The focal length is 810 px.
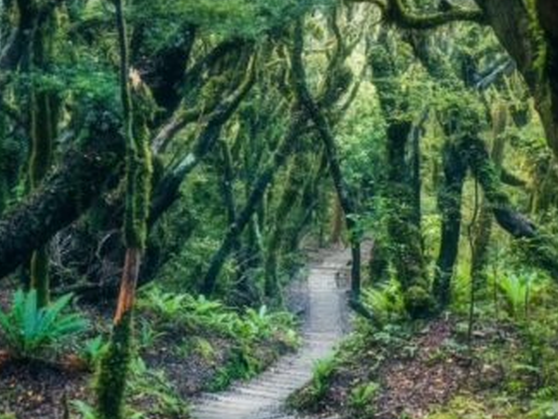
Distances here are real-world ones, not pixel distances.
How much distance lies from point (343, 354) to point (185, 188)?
7609mm

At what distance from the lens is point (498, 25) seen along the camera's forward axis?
783cm

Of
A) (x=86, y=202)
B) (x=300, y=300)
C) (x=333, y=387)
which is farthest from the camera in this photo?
(x=300, y=300)

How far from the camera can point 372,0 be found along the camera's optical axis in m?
8.63

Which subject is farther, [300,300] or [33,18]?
[300,300]

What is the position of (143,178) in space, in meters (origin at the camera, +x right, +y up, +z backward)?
(-1.20, 0.28, -7.23)

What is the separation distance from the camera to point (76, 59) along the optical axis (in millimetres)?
12214

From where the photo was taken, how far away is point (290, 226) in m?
30.5

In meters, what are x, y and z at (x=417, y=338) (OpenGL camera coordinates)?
(2.34, -2.16, -13.63)

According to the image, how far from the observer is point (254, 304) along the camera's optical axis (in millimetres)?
25113

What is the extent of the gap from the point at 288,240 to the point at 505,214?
60.4 feet

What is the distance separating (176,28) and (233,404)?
6.41 m

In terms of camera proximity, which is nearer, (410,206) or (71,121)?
(71,121)

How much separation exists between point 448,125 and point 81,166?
786 centimetres

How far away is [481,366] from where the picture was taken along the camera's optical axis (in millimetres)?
11216

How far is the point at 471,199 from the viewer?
16.5 metres

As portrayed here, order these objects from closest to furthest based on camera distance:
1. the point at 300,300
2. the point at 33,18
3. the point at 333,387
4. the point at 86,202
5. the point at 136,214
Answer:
the point at 136,214
the point at 33,18
the point at 86,202
the point at 333,387
the point at 300,300

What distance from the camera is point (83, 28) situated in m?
14.2

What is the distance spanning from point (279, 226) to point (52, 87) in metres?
15.1

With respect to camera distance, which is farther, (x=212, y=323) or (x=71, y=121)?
(x=212, y=323)

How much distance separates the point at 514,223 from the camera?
41.3ft

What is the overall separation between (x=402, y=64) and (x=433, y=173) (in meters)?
8.67

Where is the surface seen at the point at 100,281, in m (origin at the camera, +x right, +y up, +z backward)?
(-3.51, -1.42, -16.28)
